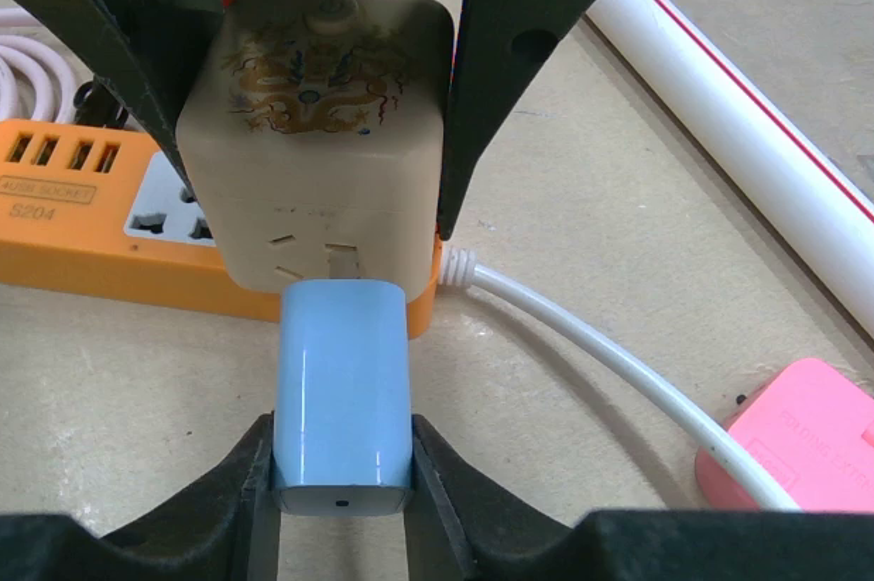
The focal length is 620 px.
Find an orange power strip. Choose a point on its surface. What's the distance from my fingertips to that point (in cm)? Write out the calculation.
Where the fingertips would meet: at (345, 427), depth: about 14.8 cm
Orange power strip: at (40, 210), depth: about 19.3 cm
Ahead = object depth - fingertip depth = 19.3 - 14.8 = 4.5 cm
Right of the fingertips: about -9.7 cm
Down from the fingertips: about -6.0 cm
Distance = sqrt(ahead^2 + right^2 + down^2) = sqrt(4.5^2 + (-9.7)^2 + (-6.0)^2) = 12.3 cm
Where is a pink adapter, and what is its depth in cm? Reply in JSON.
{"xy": [850, 457], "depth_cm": 16.5}
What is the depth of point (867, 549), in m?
0.03
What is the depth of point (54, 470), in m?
0.18
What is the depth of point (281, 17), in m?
0.14
